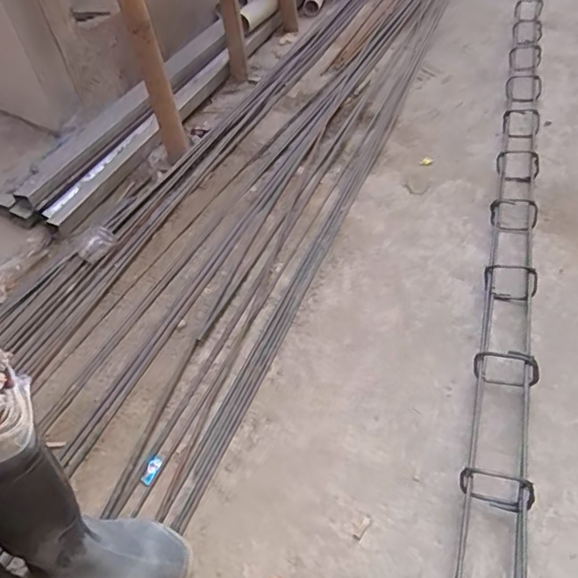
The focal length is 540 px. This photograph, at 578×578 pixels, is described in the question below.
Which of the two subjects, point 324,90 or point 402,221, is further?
point 324,90

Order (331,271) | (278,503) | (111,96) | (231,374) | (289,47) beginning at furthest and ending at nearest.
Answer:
(289,47) > (111,96) > (331,271) > (231,374) > (278,503)

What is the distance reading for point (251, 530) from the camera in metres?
0.89

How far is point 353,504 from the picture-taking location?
900 millimetres

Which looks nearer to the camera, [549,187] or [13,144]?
[549,187]

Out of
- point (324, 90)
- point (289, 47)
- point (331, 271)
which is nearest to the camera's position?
point (331, 271)

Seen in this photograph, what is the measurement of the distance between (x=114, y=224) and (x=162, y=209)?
0.15 metres

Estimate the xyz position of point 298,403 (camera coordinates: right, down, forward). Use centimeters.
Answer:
(1.8, 21.8, 104.3)

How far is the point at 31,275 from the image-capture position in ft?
4.67

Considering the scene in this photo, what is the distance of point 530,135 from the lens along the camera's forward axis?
168.3 cm

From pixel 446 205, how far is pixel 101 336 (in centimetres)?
94.7

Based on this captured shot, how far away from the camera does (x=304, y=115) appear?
211.6 centimetres

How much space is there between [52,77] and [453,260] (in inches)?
55.85

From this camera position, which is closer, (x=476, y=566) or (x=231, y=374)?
(x=476, y=566)

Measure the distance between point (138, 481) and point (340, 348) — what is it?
46.0 centimetres

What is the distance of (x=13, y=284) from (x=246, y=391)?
2.461 feet

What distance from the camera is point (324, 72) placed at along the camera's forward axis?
2.31 meters

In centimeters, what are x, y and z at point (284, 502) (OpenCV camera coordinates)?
(-0.8, 35.8, 92.7)

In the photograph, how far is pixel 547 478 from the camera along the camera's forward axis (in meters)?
0.88

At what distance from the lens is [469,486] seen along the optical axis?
0.85 metres

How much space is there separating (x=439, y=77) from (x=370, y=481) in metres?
1.85

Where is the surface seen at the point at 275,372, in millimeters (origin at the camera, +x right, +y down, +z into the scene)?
(-27, 167, 1099)

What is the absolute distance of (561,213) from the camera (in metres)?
1.39
